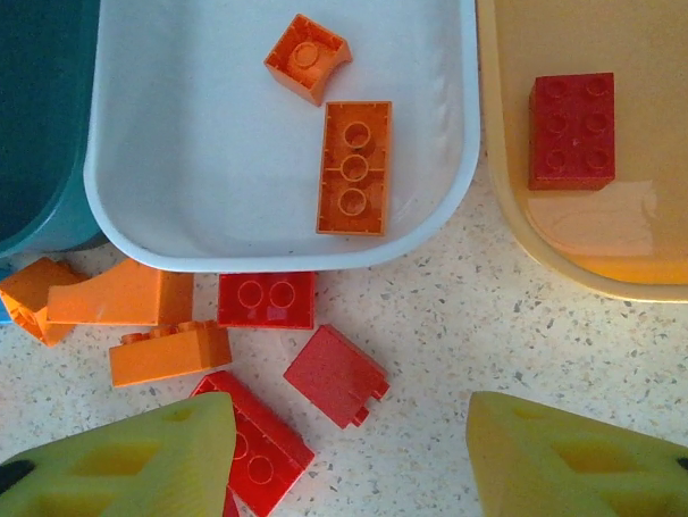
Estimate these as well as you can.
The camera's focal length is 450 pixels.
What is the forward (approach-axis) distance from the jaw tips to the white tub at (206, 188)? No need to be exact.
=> The white tub is 6 inches ahead.
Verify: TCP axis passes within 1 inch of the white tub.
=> no
